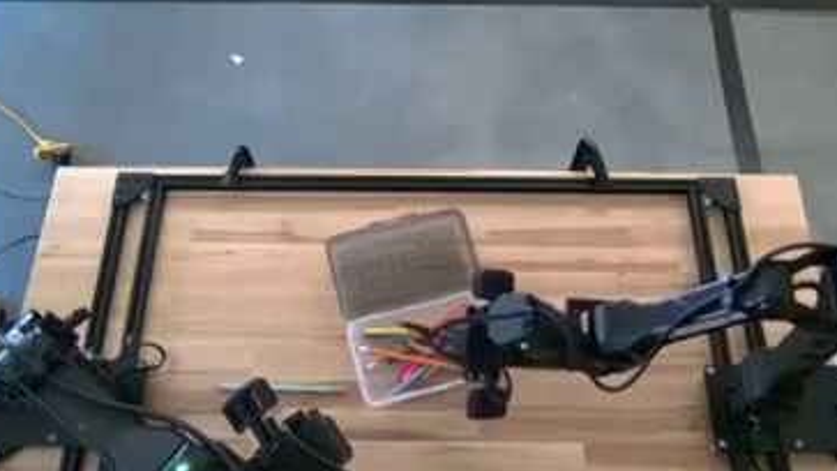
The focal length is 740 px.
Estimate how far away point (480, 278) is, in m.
0.922
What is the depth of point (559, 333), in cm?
81.7
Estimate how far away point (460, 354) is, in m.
0.873
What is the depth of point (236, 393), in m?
0.686
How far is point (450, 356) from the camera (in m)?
0.968
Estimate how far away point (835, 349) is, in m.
0.775
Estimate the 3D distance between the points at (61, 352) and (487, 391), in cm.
49.5
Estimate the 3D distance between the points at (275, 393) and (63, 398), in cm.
18.5
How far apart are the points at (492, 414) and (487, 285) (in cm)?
16.1
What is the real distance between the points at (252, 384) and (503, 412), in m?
0.375
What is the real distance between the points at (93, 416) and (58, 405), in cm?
3.3
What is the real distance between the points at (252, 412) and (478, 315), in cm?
35.4
